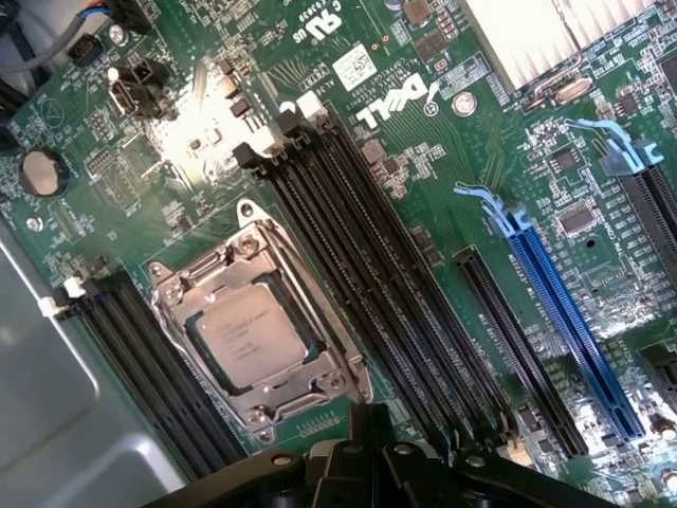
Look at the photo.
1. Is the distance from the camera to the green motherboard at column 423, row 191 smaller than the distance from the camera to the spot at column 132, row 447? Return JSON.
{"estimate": true}
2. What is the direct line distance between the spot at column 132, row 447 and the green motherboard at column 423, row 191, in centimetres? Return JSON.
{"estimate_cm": 19.5}
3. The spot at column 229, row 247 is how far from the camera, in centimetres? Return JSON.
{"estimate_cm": 17.6}
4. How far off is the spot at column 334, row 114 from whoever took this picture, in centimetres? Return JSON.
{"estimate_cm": 15.7}
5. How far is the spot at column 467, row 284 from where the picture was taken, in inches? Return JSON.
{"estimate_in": 6.4}
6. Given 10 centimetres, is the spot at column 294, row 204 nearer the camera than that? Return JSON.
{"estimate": false}
